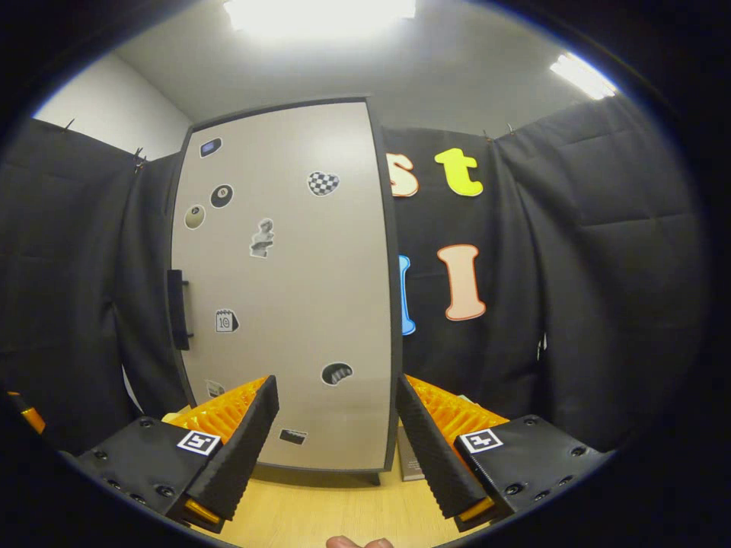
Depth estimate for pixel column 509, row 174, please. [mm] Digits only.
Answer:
843
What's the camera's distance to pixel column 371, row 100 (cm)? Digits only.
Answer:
34.7
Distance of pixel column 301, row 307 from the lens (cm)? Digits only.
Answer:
33.3
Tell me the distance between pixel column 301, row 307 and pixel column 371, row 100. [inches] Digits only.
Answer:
17.1
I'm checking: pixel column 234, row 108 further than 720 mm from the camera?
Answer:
Yes
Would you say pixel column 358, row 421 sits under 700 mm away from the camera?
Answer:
Yes
